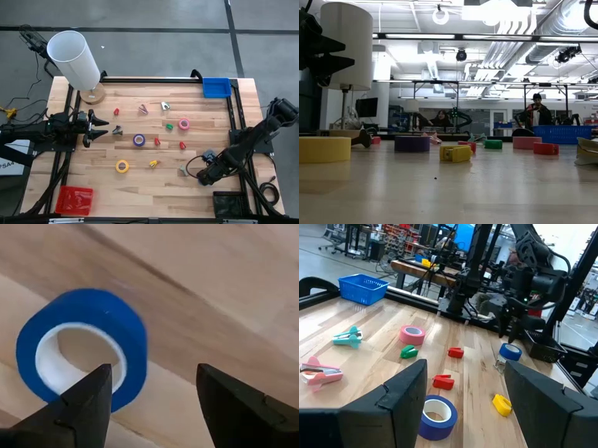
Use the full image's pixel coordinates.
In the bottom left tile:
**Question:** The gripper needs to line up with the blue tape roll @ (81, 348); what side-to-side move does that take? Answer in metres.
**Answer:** 0.041 metres left

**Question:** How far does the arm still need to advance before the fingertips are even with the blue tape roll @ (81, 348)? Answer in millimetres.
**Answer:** approx. 41 millimetres

